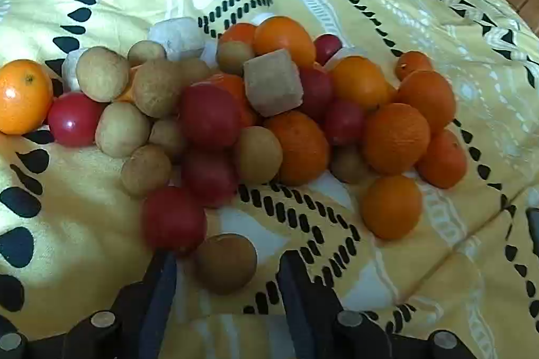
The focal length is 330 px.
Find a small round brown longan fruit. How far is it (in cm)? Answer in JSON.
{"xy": [225, 263], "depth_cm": 11.2}
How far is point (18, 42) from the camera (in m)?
0.157
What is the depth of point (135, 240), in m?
0.125
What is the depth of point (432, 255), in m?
0.159
